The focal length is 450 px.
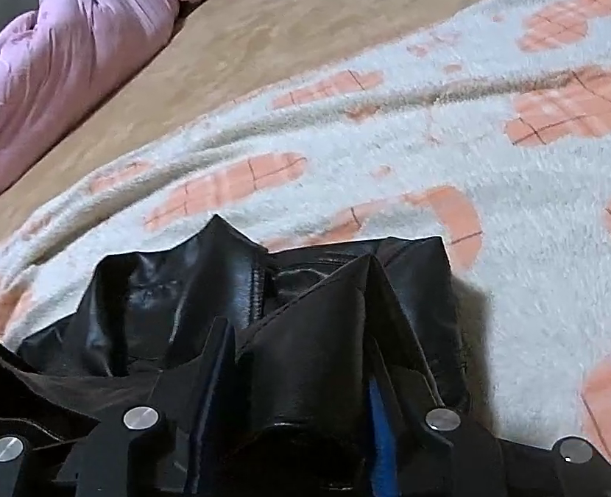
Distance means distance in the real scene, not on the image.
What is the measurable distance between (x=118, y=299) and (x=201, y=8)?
1.161 m

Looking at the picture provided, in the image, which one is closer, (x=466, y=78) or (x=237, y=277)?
(x=237, y=277)

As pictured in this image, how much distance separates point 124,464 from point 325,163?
346mm

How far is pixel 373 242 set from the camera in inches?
11.65

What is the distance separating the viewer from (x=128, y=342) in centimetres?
32.3

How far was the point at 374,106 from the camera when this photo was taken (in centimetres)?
41.3

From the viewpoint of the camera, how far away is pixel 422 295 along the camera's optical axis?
207 mm

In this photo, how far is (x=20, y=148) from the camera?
866 mm

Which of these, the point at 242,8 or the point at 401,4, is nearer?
the point at 401,4

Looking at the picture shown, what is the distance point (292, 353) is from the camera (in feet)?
0.365

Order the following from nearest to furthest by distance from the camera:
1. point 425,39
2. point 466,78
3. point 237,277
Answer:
point 237,277 → point 466,78 → point 425,39

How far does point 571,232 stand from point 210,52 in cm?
78.0

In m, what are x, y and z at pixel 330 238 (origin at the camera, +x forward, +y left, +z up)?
(0.320, -0.018, 0.007)

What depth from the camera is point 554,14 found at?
38.8 centimetres

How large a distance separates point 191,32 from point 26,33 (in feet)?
1.401

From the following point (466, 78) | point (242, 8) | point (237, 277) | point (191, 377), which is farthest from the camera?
point (242, 8)

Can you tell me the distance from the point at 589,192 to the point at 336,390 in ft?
0.780

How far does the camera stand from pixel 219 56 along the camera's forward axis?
0.767 m

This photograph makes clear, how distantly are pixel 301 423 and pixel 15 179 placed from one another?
107.4 cm

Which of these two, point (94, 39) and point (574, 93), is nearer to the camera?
point (574, 93)

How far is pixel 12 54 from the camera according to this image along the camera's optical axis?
0.785m

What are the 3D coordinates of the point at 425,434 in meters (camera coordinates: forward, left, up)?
(0.078, -0.023, -0.035)

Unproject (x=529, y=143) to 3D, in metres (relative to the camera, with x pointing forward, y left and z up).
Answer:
(0.297, -0.165, 0.074)
